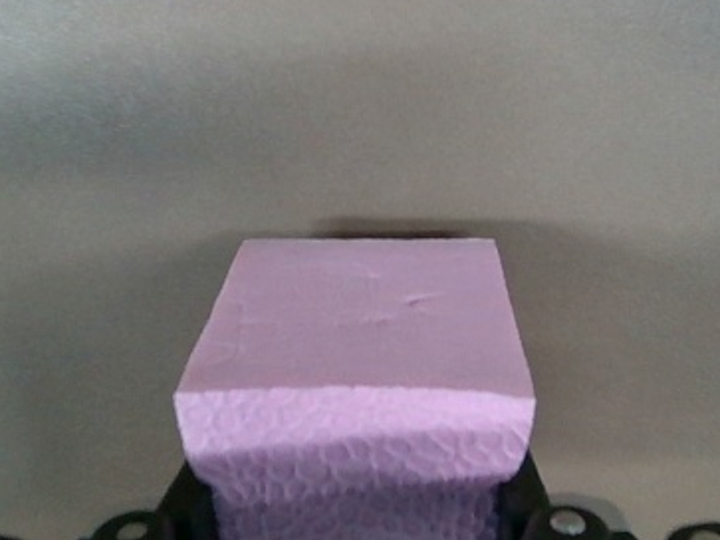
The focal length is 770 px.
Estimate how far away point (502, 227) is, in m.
0.20
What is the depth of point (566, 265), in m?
0.20
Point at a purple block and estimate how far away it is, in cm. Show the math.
Location: (356, 396)
Edges: (183, 441), (526, 441)
Span in pixels = 526 - 183 = 343 px
True span ≈ 5.5 cm
Depth = focal length · true span / span in pixels = 770 · 5.5 / 343 = 12.3 cm
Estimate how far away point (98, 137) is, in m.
0.20
